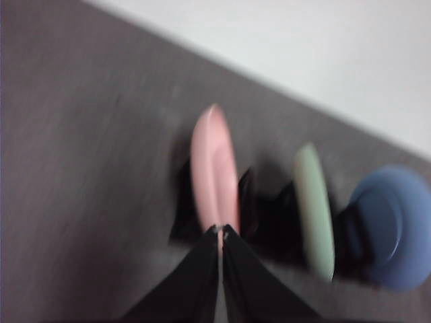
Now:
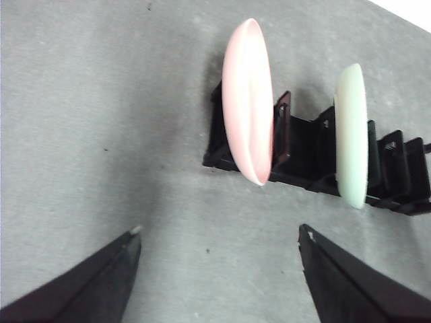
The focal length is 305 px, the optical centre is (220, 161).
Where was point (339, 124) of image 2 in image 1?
[299, 195]
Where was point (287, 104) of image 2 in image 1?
[250, 180]
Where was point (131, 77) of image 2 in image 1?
[97, 158]
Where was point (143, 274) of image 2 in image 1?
out of view
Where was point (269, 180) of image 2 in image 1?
hidden
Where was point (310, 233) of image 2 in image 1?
on the gripper
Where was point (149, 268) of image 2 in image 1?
out of view
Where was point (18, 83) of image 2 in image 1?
out of view
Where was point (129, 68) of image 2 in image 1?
[96, 150]
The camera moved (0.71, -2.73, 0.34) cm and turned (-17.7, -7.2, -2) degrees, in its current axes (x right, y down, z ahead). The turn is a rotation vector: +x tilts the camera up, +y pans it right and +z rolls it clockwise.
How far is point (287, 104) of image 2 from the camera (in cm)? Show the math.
Match in image 1: (250, 180)
Lens distortion: small
With the camera's turn undone = (250, 180) rotated by (17.7, 7.2, 2) degrees = (292, 85)
Parallax in y = 85 - 104 = -19 px
Pixels from centre = 85 - 161 = -76 px
Depth = (focal length * move down - pixels from centre * move ahead) / parallax = (305 * (-2.73) - (-76) * 0.34) / (-19) = (-832.65 - (-25.84)) / (-19) = -806.81 / (-19) = 42.5 cm
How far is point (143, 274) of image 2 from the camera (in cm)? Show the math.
Match in image 1: out of view, so can't triangulate
Depth by eye ~ 35.5 cm
